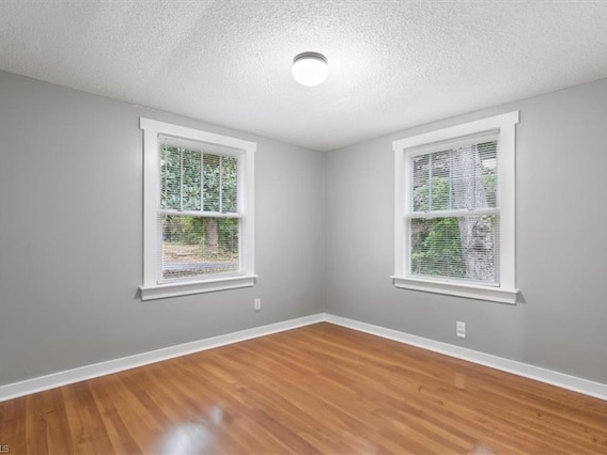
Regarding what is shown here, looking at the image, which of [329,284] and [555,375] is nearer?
[555,375]

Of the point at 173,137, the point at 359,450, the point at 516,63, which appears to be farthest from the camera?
the point at 173,137

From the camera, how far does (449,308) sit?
11.4 ft

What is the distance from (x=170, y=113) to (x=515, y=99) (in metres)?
3.29

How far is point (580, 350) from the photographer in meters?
2.65

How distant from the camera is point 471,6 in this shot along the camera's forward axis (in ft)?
5.99

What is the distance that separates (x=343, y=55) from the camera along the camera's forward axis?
7.59 ft

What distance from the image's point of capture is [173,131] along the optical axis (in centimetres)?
343

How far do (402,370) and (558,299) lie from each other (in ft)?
4.70

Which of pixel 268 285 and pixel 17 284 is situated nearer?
pixel 17 284

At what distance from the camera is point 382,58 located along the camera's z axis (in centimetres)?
235

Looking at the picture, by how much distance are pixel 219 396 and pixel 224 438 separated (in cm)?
54

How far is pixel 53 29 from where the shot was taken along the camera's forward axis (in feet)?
6.74

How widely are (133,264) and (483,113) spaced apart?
144 inches

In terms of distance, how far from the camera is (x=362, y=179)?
14.3 ft

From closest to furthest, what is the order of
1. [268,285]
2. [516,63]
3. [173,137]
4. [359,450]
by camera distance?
[359,450] → [516,63] → [173,137] → [268,285]

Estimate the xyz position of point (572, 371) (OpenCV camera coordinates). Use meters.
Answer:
(2.16, 1.16, 2.69)

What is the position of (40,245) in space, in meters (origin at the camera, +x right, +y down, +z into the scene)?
(-2.11, 0.14, 2.70)

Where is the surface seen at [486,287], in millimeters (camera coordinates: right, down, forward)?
(1741, 573, 3178)

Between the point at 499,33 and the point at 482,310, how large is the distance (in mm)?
2363

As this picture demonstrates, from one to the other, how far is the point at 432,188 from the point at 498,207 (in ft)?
2.39

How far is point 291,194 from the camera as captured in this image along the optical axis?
4509mm

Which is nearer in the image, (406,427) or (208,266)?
(406,427)
